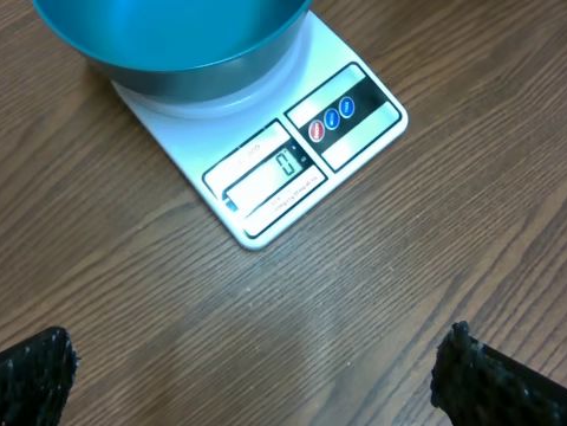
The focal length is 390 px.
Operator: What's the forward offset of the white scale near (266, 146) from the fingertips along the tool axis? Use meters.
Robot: approximately 0.185m
